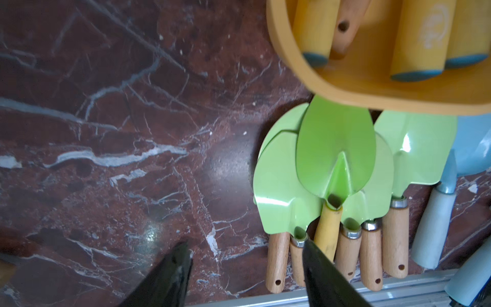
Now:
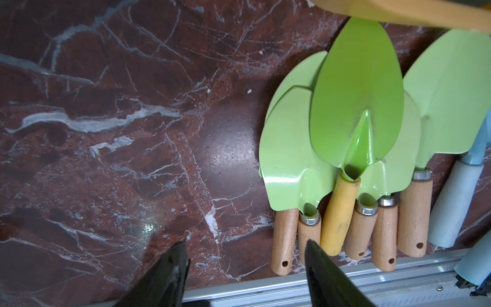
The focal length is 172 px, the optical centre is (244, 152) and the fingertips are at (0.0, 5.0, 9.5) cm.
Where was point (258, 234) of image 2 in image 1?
[254, 253]
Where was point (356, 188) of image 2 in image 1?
[338, 216]
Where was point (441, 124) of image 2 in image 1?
[412, 159]
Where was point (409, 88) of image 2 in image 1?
[380, 131]
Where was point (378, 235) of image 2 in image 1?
[364, 256]
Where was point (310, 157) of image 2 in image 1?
[297, 188]
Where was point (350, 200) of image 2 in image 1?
[334, 225]
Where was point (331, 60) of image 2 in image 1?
[312, 112]
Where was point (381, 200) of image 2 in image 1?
[365, 224]
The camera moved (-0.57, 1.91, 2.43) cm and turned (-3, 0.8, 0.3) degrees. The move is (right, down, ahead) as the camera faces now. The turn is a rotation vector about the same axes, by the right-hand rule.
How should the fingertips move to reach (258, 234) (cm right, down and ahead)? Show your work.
Match in image 1: (254, 253)
Lens distortion: small
Without the rotation = (254, 253) rotated by (3, -0.8, -0.3) degrees = (252, 241)
Parallax in y = 241 - 234 = 7 px, too small to triangulate
Depth: about 20.2 cm
Right of the camera: about 1.6 cm
Down from the camera: about 9.0 cm
From the fingertips = (right, down, depth) - fingertips = (1.6, 9.0, 20.2) - (0.0, 5.0, 9.5) = (1.6, 4.0, 10.7) cm
Would the fingertips close on that exact spot? no
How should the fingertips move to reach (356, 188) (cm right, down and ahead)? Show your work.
Match in image 1: (338, 216)
Lens distortion: small
Without the rotation = (338, 216) rotated by (3, -0.8, -0.3) degrees = (334, 205)
Parallax in x = 334 - 356 = -22 px
Pixels from centre = 334 - 244 = 90 px
Depth = (focal length * move right - pixels from centre * move ahead) / parallax = (172 * (-0.57) - 90 * 2.43) / (-22) = (-98.04 - 218.7) / (-22) = -316.74 / (-22) = 14.4 cm
Right of the camera: about 9.4 cm
Down from the camera: about 2.8 cm
From the fingertips = (right, down, depth) - fingertips = (9.4, 2.8, 14.4) - (0.0, 5.0, 9.5) = (9.4, -2.2, 4.9) cm
Would the fingertips close on that exact spot? no
